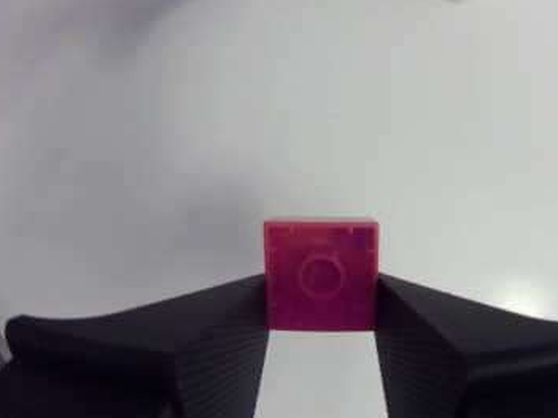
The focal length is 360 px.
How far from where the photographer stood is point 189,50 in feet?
0.810

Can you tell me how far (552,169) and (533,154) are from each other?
18 mm

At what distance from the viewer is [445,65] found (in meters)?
0.212

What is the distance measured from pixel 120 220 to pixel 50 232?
2.87 inches

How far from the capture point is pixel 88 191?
9.55 inches

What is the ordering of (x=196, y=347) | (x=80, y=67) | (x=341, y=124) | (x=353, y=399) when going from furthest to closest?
(x=80, y=67) → (x=341, y=124) → (x=353, y=399) → (x=196, y=347)

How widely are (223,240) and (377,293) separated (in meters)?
0.138

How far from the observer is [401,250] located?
0.200m

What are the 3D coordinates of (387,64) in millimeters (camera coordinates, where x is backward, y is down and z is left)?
(-219, -96, -70)

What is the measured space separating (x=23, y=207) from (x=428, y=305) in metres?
0.314

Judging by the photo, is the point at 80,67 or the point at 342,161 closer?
the point at 342,161

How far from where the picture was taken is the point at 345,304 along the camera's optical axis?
3.77 inches

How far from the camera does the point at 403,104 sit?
213 millimetres

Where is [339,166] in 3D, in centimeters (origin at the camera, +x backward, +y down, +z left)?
(-21.4, -2.6, -3.6)

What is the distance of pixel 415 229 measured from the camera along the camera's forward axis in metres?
0.200

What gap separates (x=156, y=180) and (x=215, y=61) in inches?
3.68

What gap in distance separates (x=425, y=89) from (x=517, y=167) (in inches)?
3.15

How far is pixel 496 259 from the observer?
188 mm

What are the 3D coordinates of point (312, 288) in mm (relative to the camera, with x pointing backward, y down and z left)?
(-96, 22, -9)

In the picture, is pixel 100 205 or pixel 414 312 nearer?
pixel 414 312

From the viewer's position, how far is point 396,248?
20.1 cm

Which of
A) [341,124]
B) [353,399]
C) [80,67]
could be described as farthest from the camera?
[80,67]
